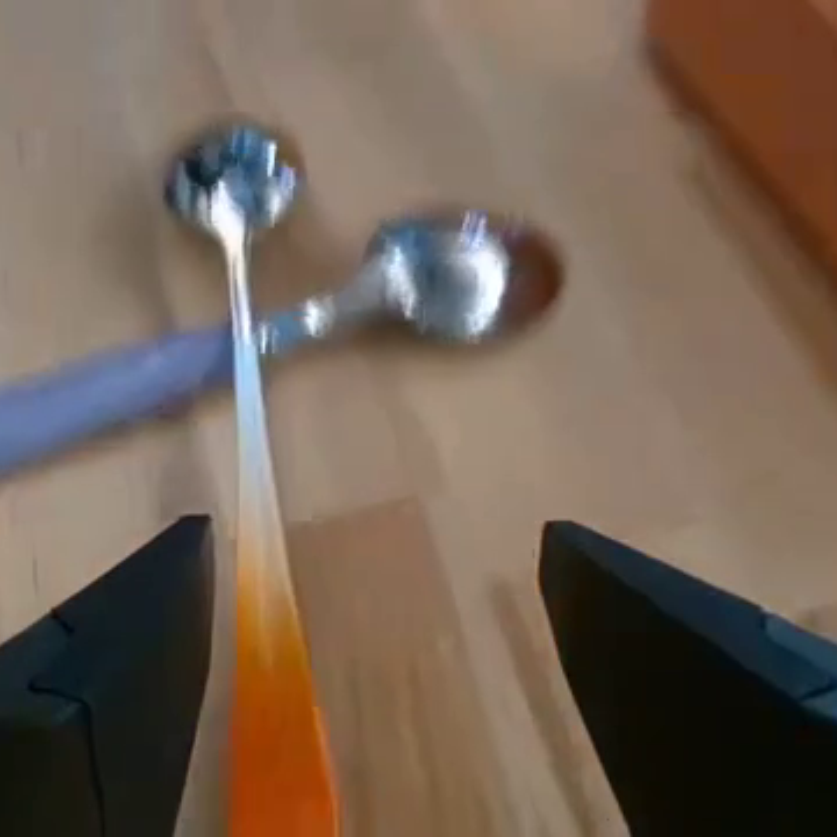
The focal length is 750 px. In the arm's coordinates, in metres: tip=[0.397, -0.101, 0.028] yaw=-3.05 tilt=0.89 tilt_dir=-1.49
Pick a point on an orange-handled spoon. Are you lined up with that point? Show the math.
Orange-handled spoon: pixel (247, 498)
Spot straight below the gripper: (379, 611)
Offset right in the image ≈ -0.025 m
Offset up in the image ≈ 0.021 m
Image right, in the arm's axes = (cos(yaw), sin(yaw)) = (cos(-3.05), sin(-3.05)) = (-0.996, -0.091)
Image up, in the arm's axes = (-sin(yaw), cos(yaw)) = (0.091, -0.996)
Move = offset right × image right + offset up × image up = -0.025 × (-0.996, -0.091) + 0.021 × (0.091, -0.996) = (0.027, -0.019) m
Goal = tip + move = (0.397, -0.101) + (0.027, -0.019) = (0.424, -0.120) m
Distance to move = √(0.027² + (-0.019)²) = 0.033 m
Lined up (within 0.02 m)? 0.033 ≥ 0.02, so no
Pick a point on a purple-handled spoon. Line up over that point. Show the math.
Purple-handled spoon: pixel (82, 403)
Spot straight below the gripper: (379, 611)
Offset right in the image ≈ -0.059 m
Offset up in the image ≈ 0.039 m
Image right, in the arm's axes = (cos(yaw), sin(yaw)) = (cos(-3.05), sin(-3.05)) = (-0.996, -0.091)
Image up, in the arm's axes = (-sin(yaw), cos(yaw)) = (0.091, -0.996)
Move = offset right × image right + offset up × image up = -0.059 × (-0.996, -0.091) + 0.039 × (0.091, -0.996) = (0.062, -0.033) m
Goal = tip + move = (0.397, -0.101) + (0.062, -0.033) = (0.459, -0.134) m
Distance to move = √(0.062² + (-0.033)²) = 0.070 m
Lined up already (within 0.02 m)? 0.070 ≥ 0.02, so no
